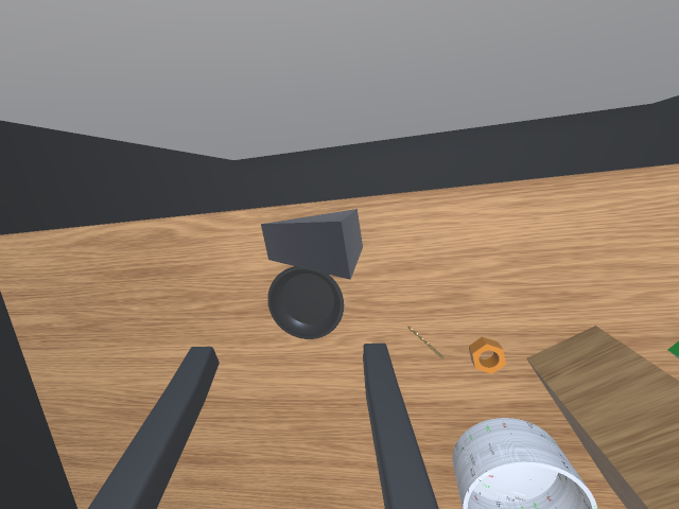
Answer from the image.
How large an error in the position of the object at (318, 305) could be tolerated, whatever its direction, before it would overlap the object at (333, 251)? ~8 mm
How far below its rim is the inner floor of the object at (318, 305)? ~13 mm
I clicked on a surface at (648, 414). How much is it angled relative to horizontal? ~90 deg
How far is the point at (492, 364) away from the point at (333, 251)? ~239 mm
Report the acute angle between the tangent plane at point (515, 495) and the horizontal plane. ~0 deg
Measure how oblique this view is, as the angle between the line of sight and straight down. ~15 deg
